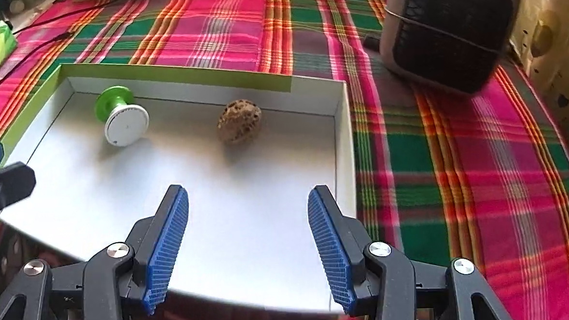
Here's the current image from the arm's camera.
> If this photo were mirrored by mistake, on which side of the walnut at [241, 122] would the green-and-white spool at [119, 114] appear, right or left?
right
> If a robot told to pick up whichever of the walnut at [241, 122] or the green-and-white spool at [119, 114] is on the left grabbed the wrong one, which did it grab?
the walnut
